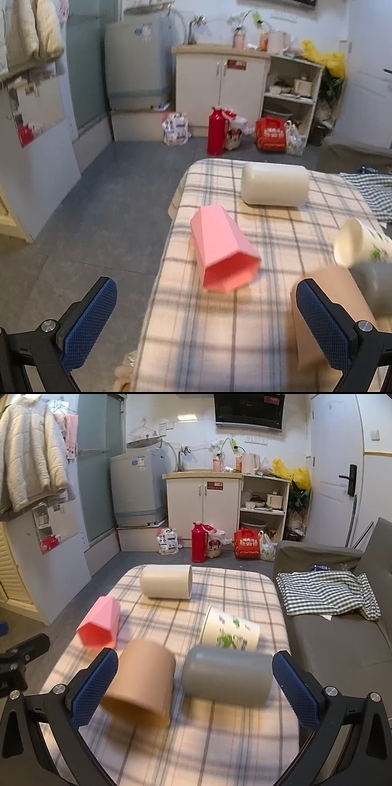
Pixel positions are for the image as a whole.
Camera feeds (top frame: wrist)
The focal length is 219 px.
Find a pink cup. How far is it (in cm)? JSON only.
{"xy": [223, 249], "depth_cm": 21.1}
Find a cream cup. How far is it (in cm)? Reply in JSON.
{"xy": [365, 246], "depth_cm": 22.4}
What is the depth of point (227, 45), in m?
1.545
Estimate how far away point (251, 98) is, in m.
1.540
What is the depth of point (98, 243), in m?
0.928
